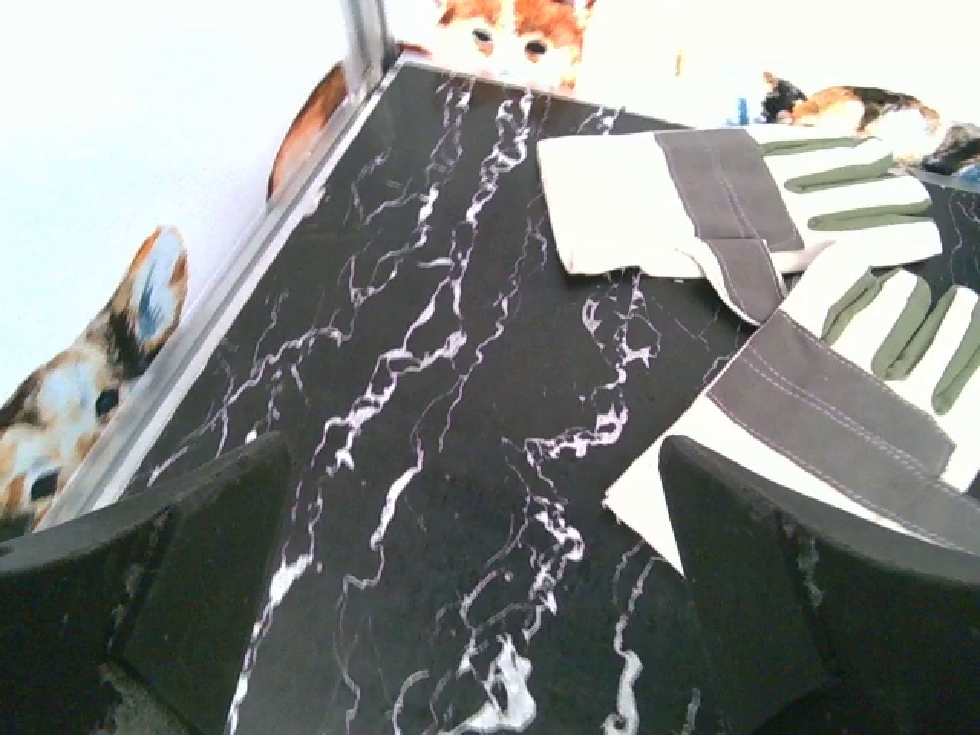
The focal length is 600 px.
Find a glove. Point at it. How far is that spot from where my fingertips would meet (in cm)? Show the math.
Where the fingertips would meet: at (475, 448), depth ≈ 14.9 cm
Glove: at (737, 207), depth ≈ 40.7 cm
Forward = object depth − fingertip depth = 40.7 − 14.9 = 25.8 cm
Right of the fingertips ≈ 17.7 cm
Down from the fingertips ≈ -13.1 cm
Distance = √(forward² + right² + down²) = √(25.8² + 17.7² + (-13.1)²) = 33.9 cm
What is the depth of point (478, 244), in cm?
41.1
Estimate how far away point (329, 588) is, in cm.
30.9
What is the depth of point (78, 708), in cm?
7.3
